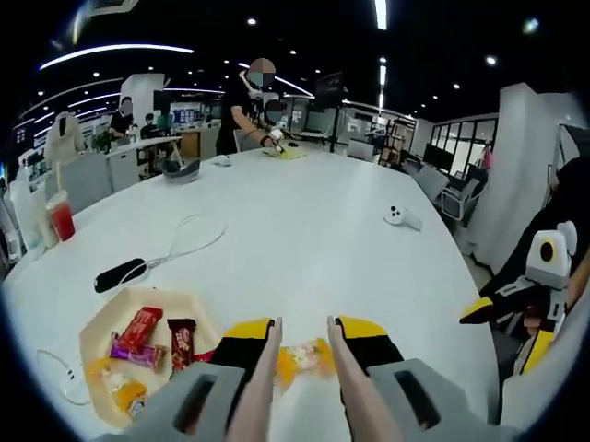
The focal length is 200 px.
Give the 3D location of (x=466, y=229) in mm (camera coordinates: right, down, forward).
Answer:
(2408, 21, 2062)

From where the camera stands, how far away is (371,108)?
503.2cm

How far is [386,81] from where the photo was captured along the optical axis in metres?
3.51

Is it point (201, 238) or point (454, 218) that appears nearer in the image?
point (201, 238)

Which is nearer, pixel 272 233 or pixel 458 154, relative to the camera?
pixel 272 233

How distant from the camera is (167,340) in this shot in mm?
158

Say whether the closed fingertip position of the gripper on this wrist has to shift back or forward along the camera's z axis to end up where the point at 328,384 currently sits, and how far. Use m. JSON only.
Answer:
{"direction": "forward", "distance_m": 0.039}

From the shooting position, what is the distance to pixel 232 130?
1165 millimetres

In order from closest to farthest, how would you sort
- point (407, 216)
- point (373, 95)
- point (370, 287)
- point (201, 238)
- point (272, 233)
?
1. point (370, 287)
2. point (201, 238)
3. point (272, 233)
4. point (407, 216)
5. point (373, 95)

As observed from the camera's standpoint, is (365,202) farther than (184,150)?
No

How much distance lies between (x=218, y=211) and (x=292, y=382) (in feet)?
1.37

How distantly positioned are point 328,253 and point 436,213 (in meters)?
0.66

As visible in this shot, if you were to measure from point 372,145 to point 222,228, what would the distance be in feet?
16.73

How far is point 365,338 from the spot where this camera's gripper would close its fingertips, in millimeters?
60

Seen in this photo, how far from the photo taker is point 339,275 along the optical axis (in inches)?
12.78

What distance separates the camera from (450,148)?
394.1cm

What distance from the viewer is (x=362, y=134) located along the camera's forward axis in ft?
16.68

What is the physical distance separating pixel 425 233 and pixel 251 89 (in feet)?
4.41

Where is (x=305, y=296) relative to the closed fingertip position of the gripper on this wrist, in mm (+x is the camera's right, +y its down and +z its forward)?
(9, 51, 152)

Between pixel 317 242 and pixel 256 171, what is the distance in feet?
1.76

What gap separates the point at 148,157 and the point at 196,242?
12.568ft

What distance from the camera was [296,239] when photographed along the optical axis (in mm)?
401

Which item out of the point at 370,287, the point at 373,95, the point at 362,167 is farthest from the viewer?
the point at 373,95

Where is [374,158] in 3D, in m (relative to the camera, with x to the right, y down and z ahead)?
(1.961, -1.848, 4.684)

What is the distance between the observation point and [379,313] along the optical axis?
10.20 inches

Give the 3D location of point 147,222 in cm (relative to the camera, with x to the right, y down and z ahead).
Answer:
(-37.8, -1.5, 37.2)

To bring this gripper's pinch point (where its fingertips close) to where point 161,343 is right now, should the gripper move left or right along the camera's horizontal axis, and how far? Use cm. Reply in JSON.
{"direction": "left", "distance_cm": 15.9}
